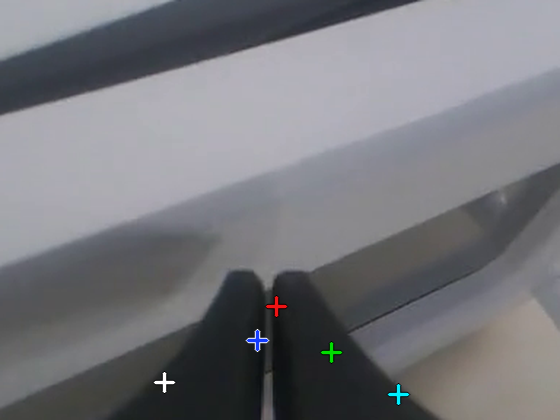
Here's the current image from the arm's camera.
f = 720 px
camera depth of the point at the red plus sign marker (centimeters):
10.4
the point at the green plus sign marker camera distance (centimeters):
8.8
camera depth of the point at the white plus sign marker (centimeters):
8.0
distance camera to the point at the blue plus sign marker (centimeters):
9.0
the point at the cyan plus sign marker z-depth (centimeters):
7.6
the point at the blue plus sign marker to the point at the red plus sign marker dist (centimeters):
1.4
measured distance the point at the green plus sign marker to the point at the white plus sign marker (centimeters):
2.0
